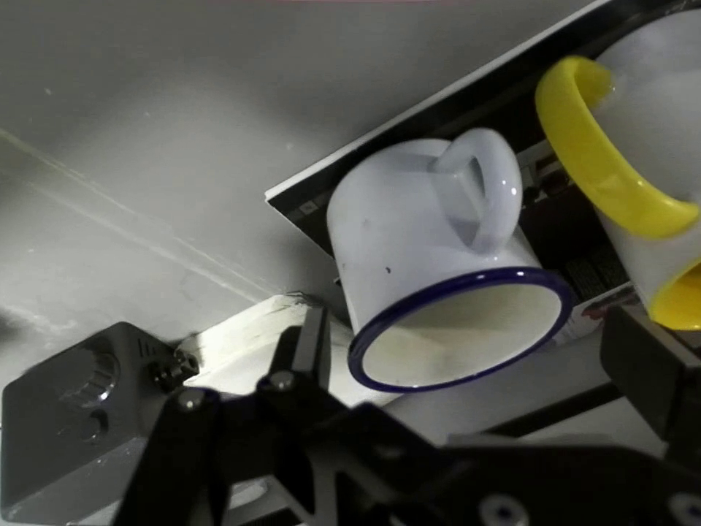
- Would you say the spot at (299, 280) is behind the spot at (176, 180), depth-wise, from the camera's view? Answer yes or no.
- yes
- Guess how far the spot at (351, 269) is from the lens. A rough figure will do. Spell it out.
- twenty centimetres
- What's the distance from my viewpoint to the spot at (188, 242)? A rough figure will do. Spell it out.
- twenty-four centimetres
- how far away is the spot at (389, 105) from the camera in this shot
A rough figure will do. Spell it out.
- twenty centimetres
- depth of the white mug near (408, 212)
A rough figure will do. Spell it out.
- nineteen centimetres
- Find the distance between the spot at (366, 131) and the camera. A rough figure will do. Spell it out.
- twenty-one centimetres
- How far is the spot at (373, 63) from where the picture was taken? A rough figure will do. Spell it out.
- eighteen centimetres
